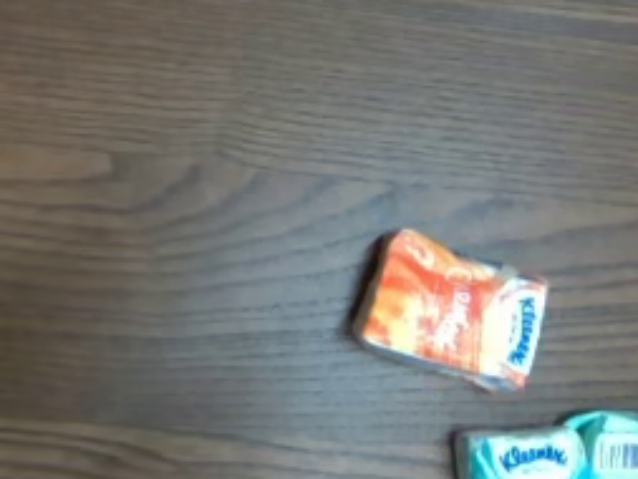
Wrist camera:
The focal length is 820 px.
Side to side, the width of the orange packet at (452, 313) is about 4.9 centimeters.
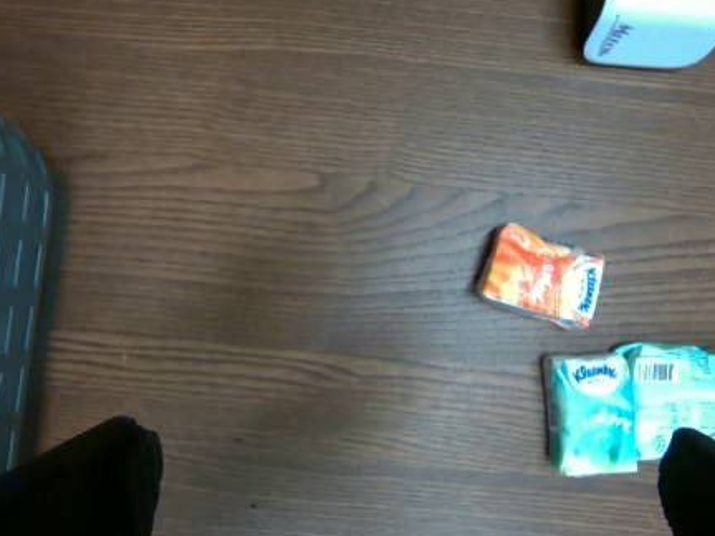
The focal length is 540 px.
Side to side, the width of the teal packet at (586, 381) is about 5.4 centimeters.
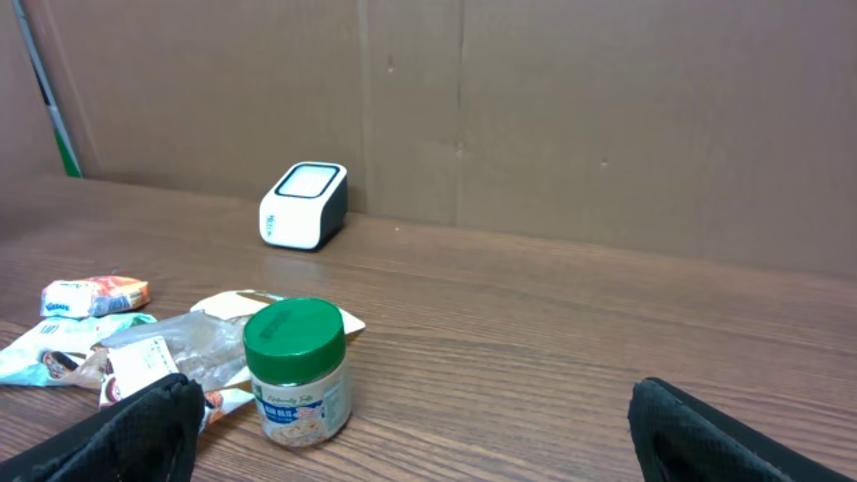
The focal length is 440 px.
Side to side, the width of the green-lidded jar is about 6.1 centimeters.
